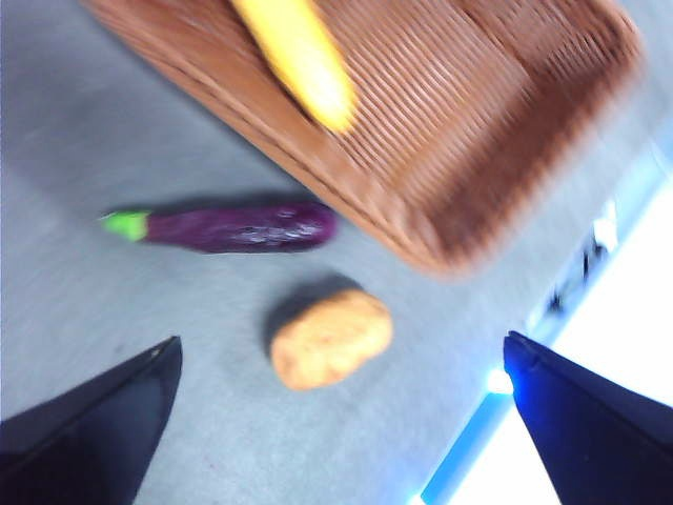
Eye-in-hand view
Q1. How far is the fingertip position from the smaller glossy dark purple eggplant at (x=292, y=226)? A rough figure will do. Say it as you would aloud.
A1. Nine inches.

